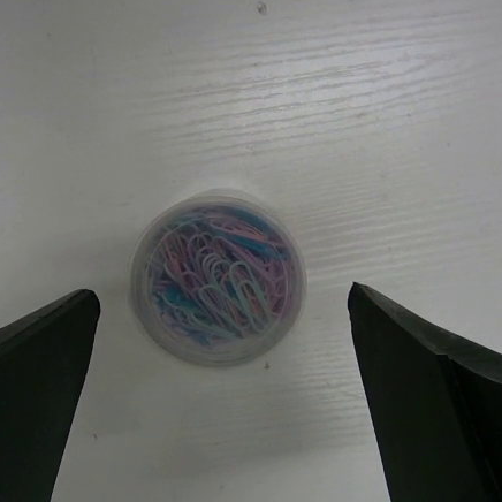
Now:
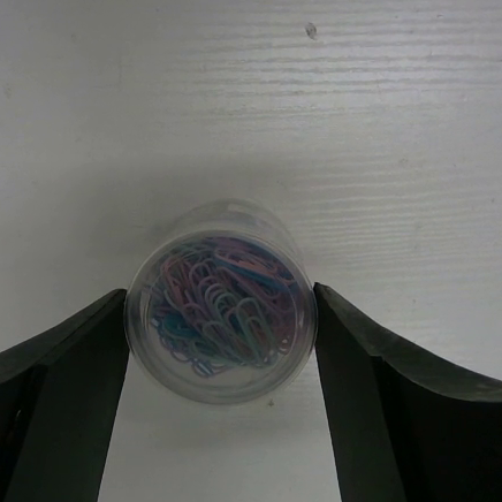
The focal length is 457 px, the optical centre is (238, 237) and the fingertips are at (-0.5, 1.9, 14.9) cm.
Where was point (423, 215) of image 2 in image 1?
[385, 165]
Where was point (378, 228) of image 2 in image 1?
[345, 182]
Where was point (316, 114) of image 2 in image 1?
[275, 82]
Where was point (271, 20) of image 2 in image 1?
[224, 2]
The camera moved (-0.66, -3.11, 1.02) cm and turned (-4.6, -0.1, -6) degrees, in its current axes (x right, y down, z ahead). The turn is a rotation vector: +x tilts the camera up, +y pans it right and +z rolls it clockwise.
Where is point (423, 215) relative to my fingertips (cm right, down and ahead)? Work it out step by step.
In image 1: (385, 165)
Lens distortion: small
Without the rotation = (385, 165) rotated by (4.6, 0.1, 6) degrees = (397, 143)
Parallax in y = 143 - 215 = -72 px
Pixels from centre = 143 - 237 = -94 px
Depth = (focal length * move down - pixels from centre * move ahead) / parallax = (457 * (-3.11) - (-94) * 1.02) / (-72) = (-1421.27 - (-95.88)) / (-72) = -1325.39 / (-72) = 18.4 cm
Right of the camera = (x - centre x) * depth / focal length = (423 - 238) * 18.4 / 457 = 7.4 cm
Down from the camera = (y - centre y) * depth / focal length = (215 - 237) * 18.4 / 457 = -0.9 cm
Offset = (right, down, depth) - fingertips = (7.4, -0.9, 18.4) - (-0.5, 1.9, 14.9) = (7.9, -2.8, 3.5) cm
Between the fingers? no
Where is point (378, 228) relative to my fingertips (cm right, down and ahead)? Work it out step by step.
In image 1: (345, 182)
Lens distortion: small
Without the rotation = (345, 182) rotated by (4.6, 0.1, 6) degrees = (354, 156)
Parallax in y = 156 - 228 = -72 px
Pixels from centre = 156 - 237 = -81 px
Depth = (focal length * move down - pixels from centre * move ahead) / parallax = (457 * (-3.11) - (-81) * 1.02) / (-72) = (-1421.27 - (-82.62)) / (-72) = -1338.65 / (-72) = 18.6 cm
Right of the camera = (x - centre x) * depth / focal length = (378 - 238) * 18.6 / 457 = 5.7 cm
Down from the camera = (y - centre y) * depth / focal length = (228 - 237) * 18.6 / 457 = -0.4 cm
Offset = (right, down, depth) - fingertips = (5.7, -0.4, 18.6) - (-0.5, 1.9, 14.9) = (6.2, -2.3, 3.7) cm
Between the fingers? no
